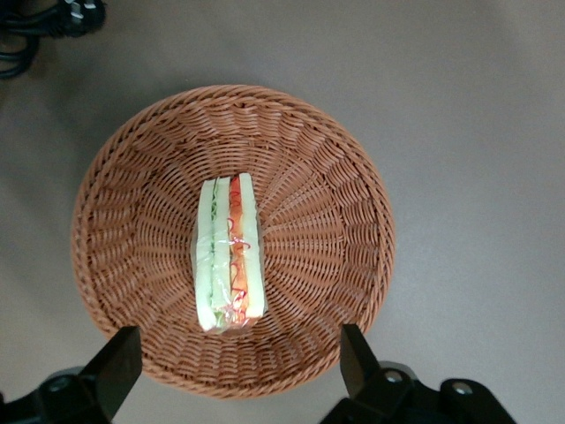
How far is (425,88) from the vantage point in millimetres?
345

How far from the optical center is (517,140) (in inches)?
13.99

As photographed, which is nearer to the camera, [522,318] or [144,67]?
[144,67]

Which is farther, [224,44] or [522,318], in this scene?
[522,318]

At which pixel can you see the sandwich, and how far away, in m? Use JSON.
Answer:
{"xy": [229, 253], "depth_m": 0.275}

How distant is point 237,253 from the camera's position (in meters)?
0.276

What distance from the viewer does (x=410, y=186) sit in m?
0.360

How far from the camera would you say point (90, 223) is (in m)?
0.307

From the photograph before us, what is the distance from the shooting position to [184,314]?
1.179 ft

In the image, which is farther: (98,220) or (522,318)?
(522,318)

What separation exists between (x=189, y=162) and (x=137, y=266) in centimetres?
12.2

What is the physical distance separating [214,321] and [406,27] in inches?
12.83

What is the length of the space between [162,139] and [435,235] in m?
0.295

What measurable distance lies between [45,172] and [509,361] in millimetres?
549

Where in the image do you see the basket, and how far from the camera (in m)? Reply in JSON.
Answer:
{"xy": [159, 168], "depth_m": 0.341}

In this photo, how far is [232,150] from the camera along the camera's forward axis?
0.338 m

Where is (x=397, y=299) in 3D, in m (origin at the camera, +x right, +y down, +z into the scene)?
(0.125, 0.092, 0.378)

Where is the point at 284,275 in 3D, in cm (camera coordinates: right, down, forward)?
(0.0, 6.1, 35.5)

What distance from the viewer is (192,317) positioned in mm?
361
